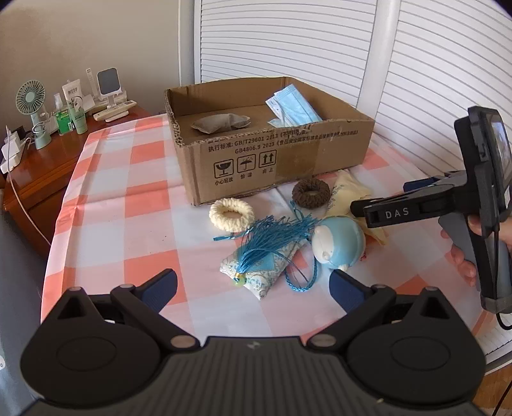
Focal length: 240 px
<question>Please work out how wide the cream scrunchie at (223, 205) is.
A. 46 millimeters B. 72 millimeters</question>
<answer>A</answer>
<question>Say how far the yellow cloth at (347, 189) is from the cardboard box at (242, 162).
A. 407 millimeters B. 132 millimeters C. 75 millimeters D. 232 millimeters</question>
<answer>B</answer>
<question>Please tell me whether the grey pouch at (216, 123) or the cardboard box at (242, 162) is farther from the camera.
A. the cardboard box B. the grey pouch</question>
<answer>B</answer>
